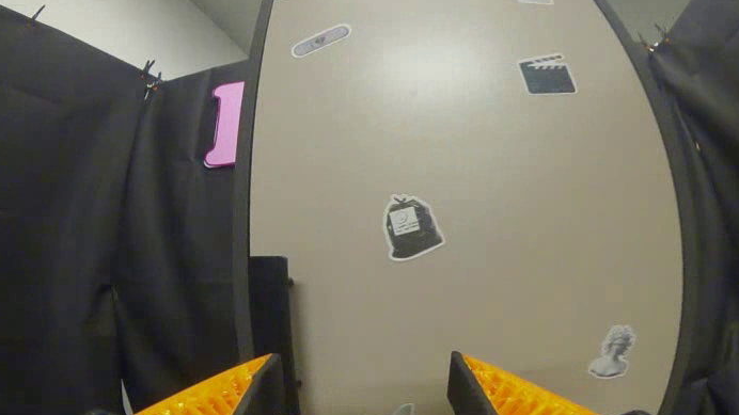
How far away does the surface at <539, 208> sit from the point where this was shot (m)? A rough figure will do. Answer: about 0.22m
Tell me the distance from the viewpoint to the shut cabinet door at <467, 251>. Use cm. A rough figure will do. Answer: about 23cm
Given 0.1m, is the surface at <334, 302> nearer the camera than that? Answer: no
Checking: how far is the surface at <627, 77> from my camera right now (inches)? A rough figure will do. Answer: about 9in
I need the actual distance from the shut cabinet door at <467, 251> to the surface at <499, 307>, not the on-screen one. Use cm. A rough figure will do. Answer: about 5cm
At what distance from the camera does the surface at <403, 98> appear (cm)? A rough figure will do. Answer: about 26cm
